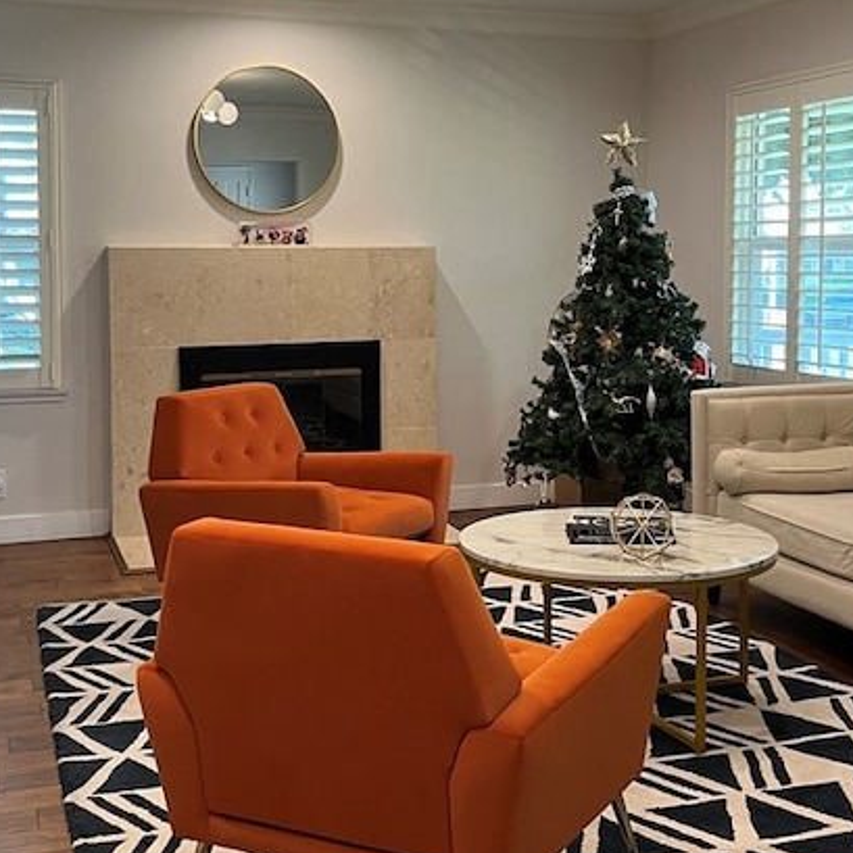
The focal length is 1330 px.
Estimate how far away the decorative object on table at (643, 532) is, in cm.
409.0
